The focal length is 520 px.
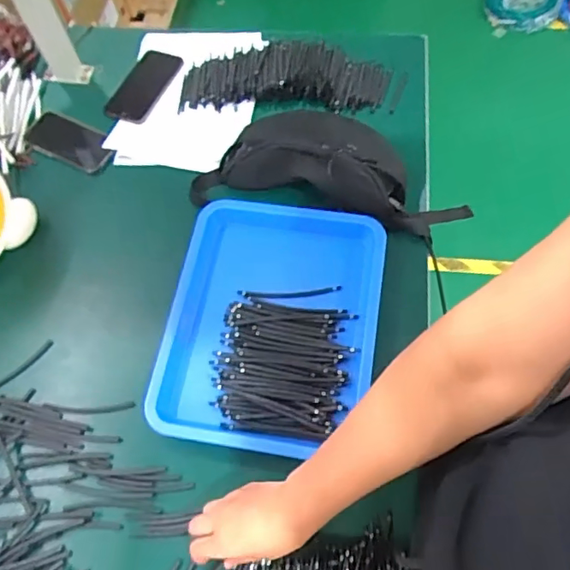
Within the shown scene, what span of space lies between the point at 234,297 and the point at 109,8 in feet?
4.920

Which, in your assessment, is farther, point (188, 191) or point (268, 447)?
point (188, 191)

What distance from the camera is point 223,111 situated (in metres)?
0.857

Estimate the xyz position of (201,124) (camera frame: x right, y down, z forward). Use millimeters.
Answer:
(-137, -264, 858)

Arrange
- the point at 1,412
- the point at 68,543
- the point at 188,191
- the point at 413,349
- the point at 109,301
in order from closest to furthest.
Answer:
the point at 413,349 < the point at 68,543 < the point at 1,412 < the point at 109,301 < the point at 188,191

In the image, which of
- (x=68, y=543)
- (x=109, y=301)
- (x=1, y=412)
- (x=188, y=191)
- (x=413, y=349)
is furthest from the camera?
(x=188, y=191)

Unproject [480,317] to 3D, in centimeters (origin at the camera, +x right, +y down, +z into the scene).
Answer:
(12.3, 2.0, 32.8)

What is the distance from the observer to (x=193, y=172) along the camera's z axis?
82.4 centimetres

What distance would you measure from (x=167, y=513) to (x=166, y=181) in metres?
0.485

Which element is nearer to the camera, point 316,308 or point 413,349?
point 413,349

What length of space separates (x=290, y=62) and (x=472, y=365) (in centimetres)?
71.2

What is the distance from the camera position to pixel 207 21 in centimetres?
230.8

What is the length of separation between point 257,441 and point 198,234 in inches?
12.19

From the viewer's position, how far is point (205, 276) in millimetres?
747

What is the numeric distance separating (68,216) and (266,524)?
0.536 m

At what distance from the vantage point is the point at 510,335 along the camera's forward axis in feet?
1.016

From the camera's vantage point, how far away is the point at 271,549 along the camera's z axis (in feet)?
1.640

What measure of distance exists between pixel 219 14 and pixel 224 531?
7.451ft

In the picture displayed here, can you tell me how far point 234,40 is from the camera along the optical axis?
918 mm

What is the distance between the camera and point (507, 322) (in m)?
0.310

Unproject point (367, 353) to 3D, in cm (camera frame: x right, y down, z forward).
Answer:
(10.3, 8.5, 65.3)

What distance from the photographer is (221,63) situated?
2.926 ft

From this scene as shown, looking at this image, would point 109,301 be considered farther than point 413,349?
Yes
